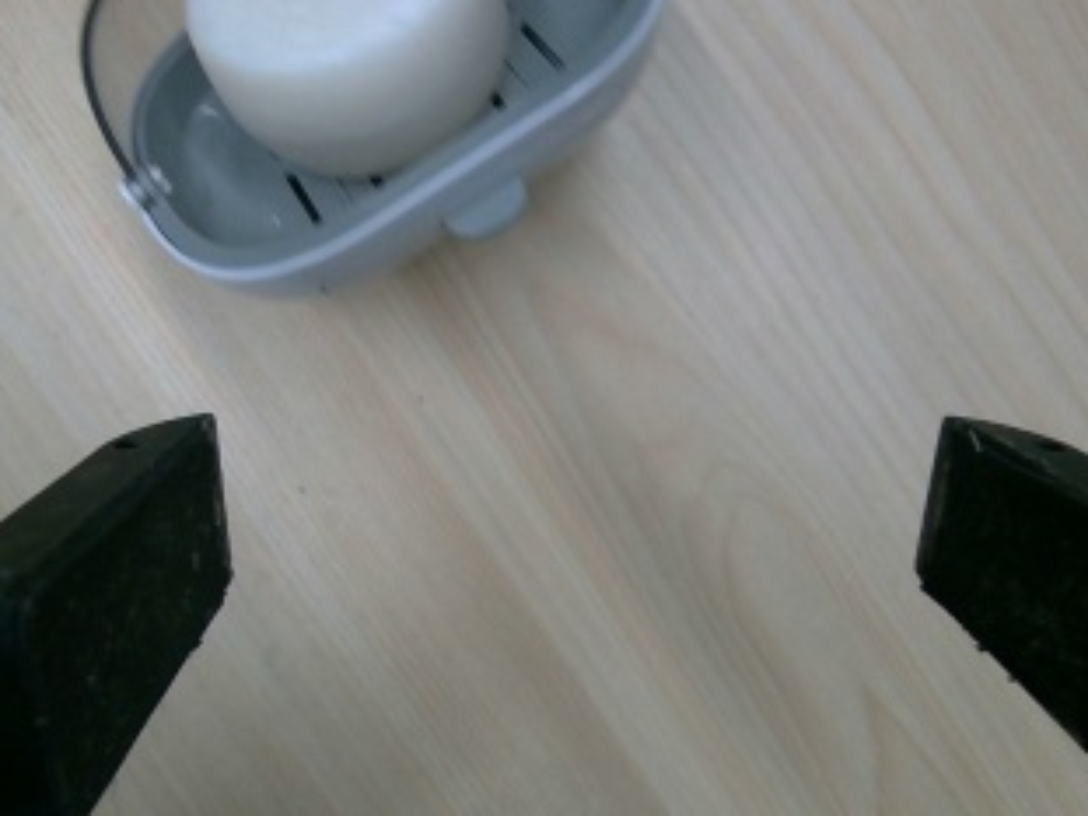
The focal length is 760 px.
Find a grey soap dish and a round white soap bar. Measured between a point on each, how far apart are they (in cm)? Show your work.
Grey soap dish: at (246, 229), depth ≈ 18.1 cm
Round white soap bar: at (351, 61), depth ≈ 14.4 cm
Gap in the image plane ≈ 4.0 cm
Depth gap = 18.1 - 14.4 = 3.7 cm
Distance = √(gap in the image plane² + depth gap²) = √(4.0² + 3.7²) = 5.4 cm
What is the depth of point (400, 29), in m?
0.143
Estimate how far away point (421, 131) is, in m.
0.157
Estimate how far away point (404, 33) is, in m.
0.143
